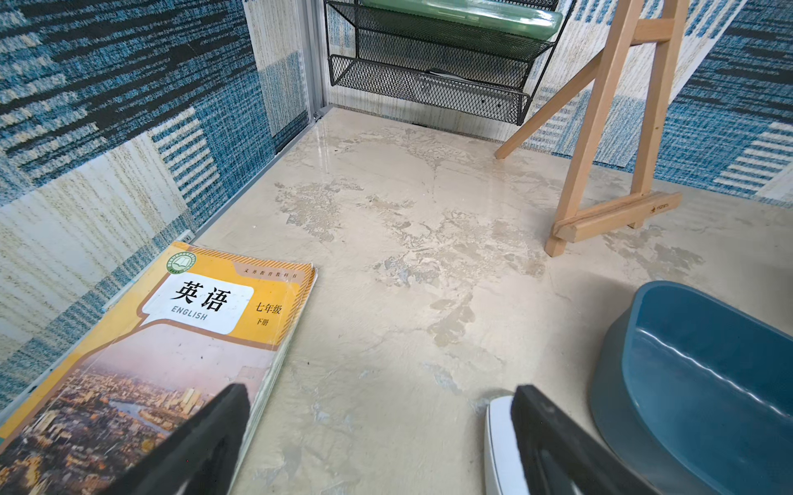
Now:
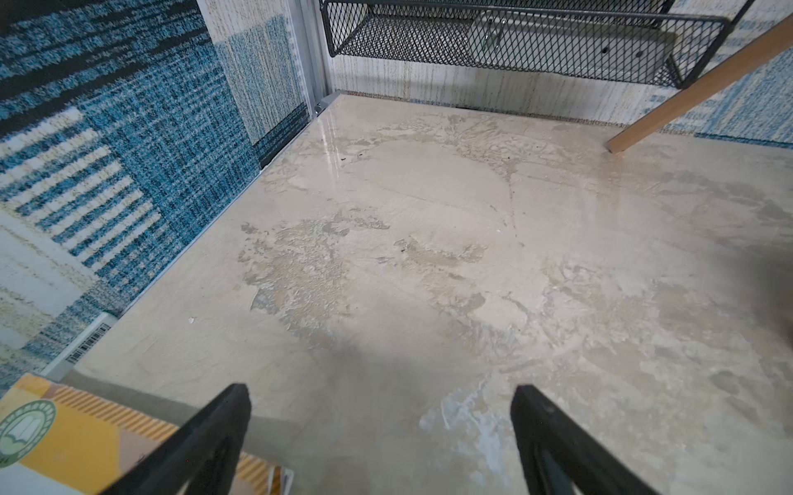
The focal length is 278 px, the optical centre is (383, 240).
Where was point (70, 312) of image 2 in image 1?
[173, 224]
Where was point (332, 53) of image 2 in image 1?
[332, 84]
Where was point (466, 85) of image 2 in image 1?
[418, 110]
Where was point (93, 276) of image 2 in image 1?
[185, 205]
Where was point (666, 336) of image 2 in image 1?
[492, 241]
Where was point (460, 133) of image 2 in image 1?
[411, 140]
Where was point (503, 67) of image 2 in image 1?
[431, 104]
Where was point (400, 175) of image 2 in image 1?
[371, 162]
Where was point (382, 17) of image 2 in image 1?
[363, 63]
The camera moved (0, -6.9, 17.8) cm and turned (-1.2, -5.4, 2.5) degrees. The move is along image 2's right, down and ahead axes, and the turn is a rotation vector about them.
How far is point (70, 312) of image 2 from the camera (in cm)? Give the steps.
Match in image 1: (173, 224)
Lens distortion: small
Corrected for the turn = (173, 224) rotated by (1.2, 5.4, -2.5) degrees = (211, 227)
Disparity in x = 211 - 70 = 141 px
Pixels from centre = 211 - 383 = -172 px
Depth = (focal length * move right - pixels from centre * move ahead) / disparity = (278 * 0 - (-172) * 17.8) / 141 = (0 - (-3061.6)) / 141 = 3061.6 / 141 = 21.7 cm
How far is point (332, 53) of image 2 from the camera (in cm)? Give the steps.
Match in image 1: (332, 84)
Lens distortion: small, but non-square pixels can throw off triangulation
Depth by eye ≈ 28.8 cm
